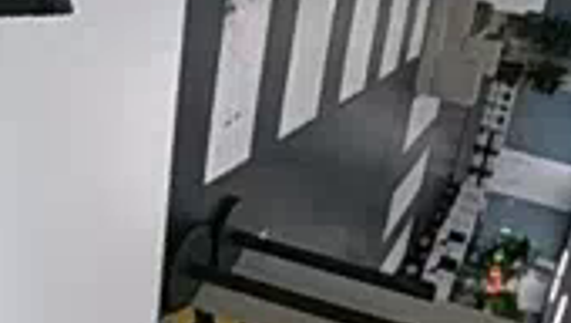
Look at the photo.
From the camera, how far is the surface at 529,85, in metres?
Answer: Close to 14.392 metres.
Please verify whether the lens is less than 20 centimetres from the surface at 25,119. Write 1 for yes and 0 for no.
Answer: 0
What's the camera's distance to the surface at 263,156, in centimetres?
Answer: The depth is 323.9 centimetres.
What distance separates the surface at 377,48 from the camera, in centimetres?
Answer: It's 477.4 centimetres away.
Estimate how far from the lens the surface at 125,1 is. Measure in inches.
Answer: Approximately 21.9 inches.
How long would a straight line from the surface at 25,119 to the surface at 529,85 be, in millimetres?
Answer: My estimate is 14872 millimetres.
